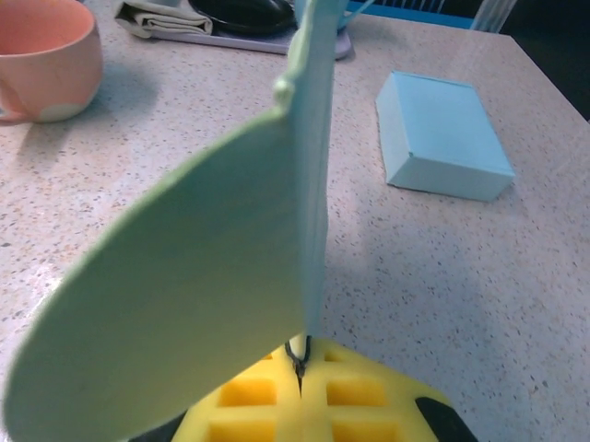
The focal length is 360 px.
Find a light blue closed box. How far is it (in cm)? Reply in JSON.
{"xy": [442, 138], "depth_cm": 34.5}
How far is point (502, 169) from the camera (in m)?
0.330
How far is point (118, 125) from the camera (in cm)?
34.8
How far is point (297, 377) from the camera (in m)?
0.071
